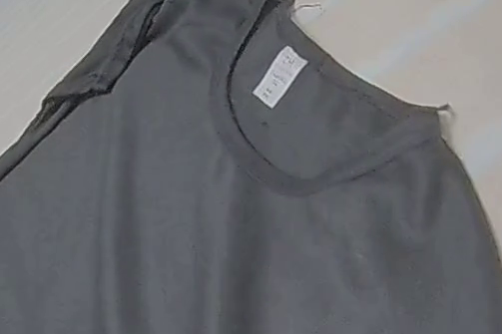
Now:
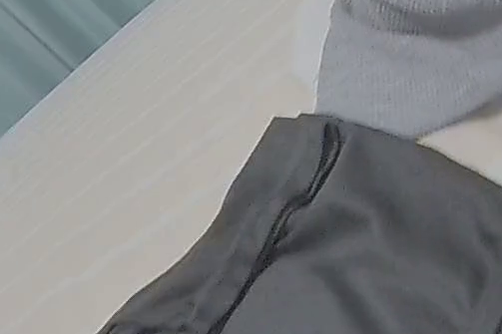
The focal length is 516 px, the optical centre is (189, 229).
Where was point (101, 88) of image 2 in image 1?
out of view
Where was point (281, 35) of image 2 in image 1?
out of view
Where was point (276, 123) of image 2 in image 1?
out of view
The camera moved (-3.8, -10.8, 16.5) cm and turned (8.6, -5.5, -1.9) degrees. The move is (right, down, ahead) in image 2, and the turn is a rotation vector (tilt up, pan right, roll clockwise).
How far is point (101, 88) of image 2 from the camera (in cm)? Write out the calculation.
Match in image 1: out of view, so can't triangulate
Depth ~ 88.1 cm
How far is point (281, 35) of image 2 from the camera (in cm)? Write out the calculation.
Match in image 1: out of view, so can't triangulate
Depth ~ 46.6 cm
